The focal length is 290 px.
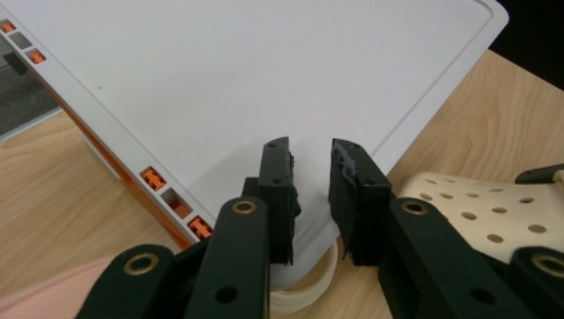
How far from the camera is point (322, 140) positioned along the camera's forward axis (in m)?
0.108

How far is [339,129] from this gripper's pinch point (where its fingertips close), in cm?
1.9

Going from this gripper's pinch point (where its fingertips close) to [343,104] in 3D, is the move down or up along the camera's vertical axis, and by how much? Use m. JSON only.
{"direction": "up", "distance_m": 0.026}

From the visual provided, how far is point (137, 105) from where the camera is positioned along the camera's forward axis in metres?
0.104

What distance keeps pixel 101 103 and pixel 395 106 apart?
0.129 metres

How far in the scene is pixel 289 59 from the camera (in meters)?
0.138

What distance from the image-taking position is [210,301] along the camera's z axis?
48 mm

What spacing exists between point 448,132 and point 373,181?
1.132ft

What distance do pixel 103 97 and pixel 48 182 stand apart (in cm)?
21.7

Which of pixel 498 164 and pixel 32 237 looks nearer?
pixel 32 237

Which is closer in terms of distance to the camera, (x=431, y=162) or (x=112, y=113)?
(x=112, y=113)

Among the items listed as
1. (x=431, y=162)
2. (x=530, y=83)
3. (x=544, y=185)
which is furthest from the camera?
(x=530, y=83)

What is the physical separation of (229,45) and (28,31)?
9.2cm

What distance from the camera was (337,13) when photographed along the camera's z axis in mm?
168

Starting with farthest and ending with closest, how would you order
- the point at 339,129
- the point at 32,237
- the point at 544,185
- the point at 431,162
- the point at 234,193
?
the point at 431,162 > the point at 32,237 > the point at 544,185 > the point at 339,129 > the point at 234,193

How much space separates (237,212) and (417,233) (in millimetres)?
41

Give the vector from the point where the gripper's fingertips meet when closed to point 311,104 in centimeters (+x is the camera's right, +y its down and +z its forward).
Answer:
(0.3, -2.5, 0.9)

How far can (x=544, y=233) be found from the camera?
18.5 cm

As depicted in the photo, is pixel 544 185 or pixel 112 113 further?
pixel 544 185

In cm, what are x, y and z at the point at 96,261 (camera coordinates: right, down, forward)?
(-15.4, 8.4, 23.8)

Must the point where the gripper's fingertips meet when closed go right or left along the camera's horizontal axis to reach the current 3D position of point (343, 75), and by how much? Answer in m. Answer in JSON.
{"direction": "right", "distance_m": 0.021}

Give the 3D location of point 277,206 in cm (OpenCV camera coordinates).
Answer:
(-0.1, 1.2, 7.5)

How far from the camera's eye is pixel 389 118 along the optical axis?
0.133 m

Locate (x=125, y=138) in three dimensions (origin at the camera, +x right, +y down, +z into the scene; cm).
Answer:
(-6.0, -0.8, 11.0)

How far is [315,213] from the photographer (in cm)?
9.0

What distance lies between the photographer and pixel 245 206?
0.073 meters

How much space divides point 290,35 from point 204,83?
0.061 meters
